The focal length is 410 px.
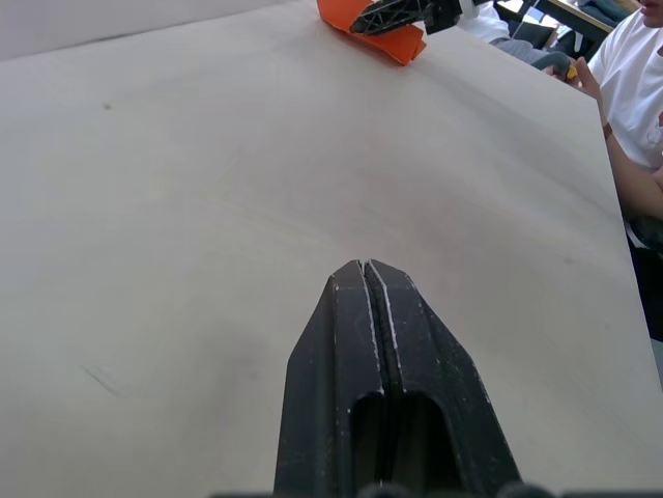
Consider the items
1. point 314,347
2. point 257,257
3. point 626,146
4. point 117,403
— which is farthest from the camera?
point 626,146

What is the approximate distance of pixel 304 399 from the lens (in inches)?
2.40

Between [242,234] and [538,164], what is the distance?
298mm

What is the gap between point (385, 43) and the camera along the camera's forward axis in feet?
1.357

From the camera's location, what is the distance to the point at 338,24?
1.380ft

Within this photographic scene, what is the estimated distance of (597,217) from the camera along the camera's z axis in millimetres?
328

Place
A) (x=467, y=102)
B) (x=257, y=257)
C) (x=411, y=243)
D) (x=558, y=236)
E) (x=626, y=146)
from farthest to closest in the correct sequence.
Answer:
(x=626, y=146), (x=467, y=102), (x=558, y=236), (x=411, y=243), (x=257, y=257)

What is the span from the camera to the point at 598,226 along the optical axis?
12.53 inches

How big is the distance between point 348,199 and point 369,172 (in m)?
0.036

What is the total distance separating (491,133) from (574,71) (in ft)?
2.891

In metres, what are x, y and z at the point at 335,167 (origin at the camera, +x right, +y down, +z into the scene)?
(0.002, -0.050, 0.253)

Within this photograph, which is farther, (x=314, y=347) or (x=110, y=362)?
(x=110, y=362)

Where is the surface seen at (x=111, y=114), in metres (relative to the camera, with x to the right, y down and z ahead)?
(-0.123, -0.074, 0.225)

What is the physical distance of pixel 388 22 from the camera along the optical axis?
0.391m

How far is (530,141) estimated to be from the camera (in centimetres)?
40.3

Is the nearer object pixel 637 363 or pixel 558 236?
pixel 637 363

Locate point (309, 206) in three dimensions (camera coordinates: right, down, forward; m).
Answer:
(-0.012, -0.022, 0.220)

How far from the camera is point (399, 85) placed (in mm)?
390

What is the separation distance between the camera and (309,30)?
1.375ft

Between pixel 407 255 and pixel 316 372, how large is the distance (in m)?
0.158

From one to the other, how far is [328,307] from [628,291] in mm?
271

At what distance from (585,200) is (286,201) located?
0.894 ft
